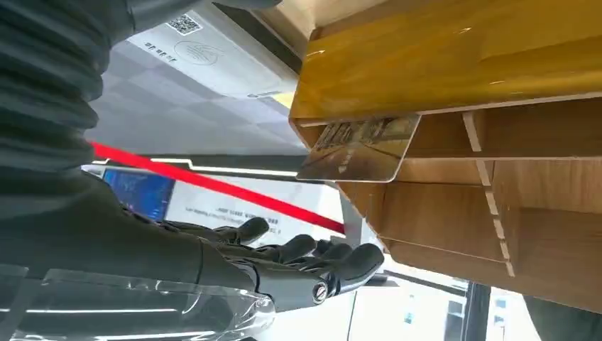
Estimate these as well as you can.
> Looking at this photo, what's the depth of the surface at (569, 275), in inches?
Close to 7.7 in.
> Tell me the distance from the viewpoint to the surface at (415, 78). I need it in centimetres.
The surface at (415, 78) sits about 14.2 cm away.
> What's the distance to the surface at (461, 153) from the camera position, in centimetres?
The camera is 14.6 cm from the surface at (461, 153).
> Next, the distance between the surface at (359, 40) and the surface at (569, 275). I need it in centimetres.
Best guess: 20.1 cm.
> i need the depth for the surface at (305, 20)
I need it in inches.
Close to 7.8 in.
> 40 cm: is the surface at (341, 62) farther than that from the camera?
Nope
